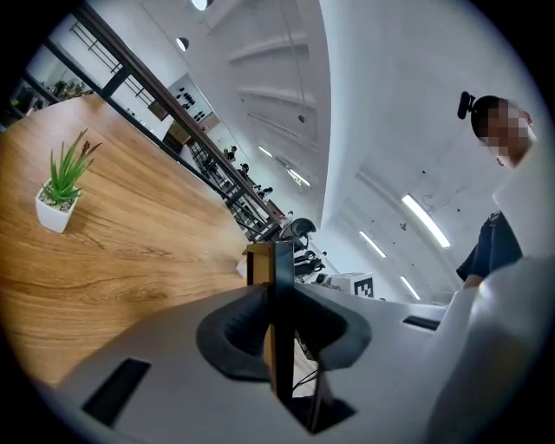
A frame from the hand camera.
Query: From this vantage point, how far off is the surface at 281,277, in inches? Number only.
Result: 3.7
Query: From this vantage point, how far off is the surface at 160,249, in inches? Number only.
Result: 8.4
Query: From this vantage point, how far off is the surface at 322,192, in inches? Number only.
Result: 113.5
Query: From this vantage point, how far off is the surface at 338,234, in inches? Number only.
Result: 204.3
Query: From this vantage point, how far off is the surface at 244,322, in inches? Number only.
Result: 2.6
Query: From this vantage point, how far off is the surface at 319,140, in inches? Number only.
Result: 63.3
